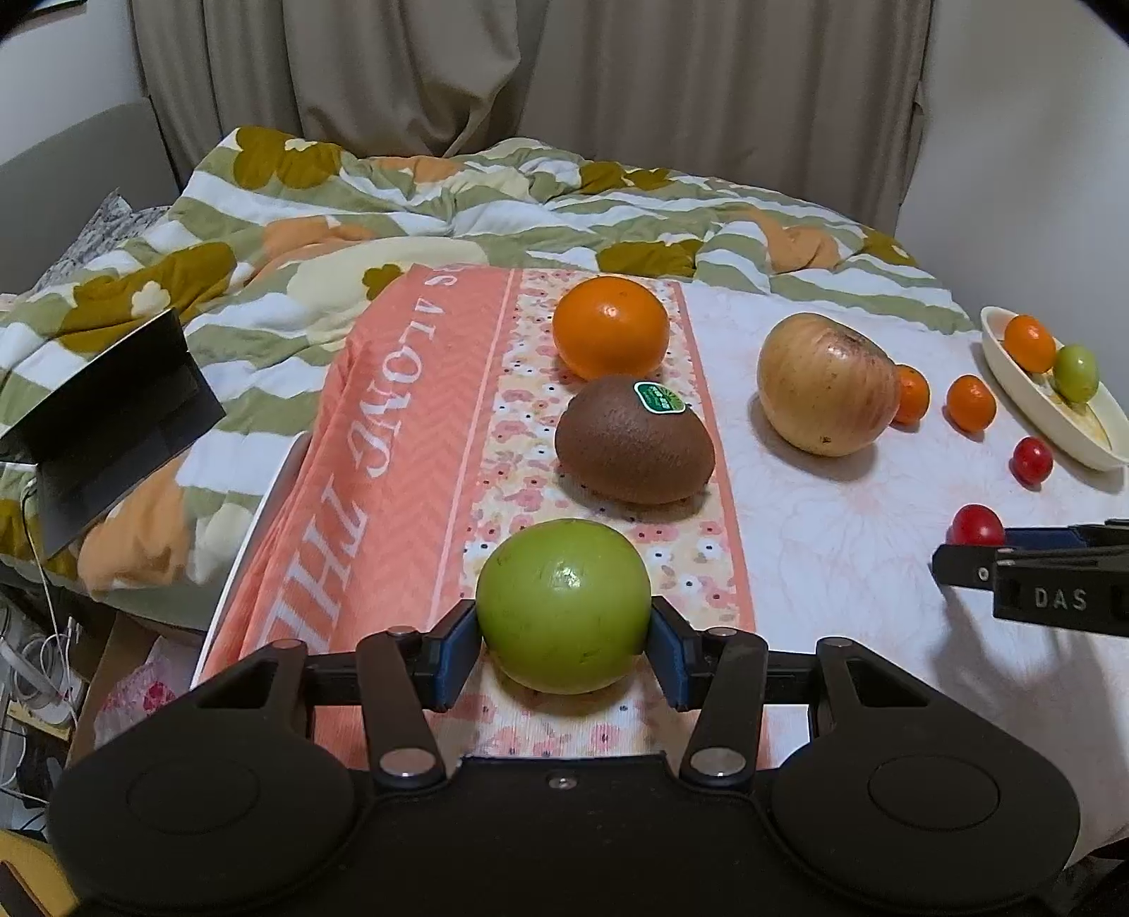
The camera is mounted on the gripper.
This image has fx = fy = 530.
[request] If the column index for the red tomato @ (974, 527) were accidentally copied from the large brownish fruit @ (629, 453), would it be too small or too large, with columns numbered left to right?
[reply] too small
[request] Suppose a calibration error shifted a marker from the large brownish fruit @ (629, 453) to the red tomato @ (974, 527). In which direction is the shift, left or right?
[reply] right
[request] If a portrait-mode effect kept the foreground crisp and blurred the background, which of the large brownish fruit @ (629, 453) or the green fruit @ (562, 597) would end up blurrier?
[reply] the large brownish fruit
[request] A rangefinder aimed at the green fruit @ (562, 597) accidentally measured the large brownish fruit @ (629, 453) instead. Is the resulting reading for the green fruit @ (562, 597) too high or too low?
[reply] too high
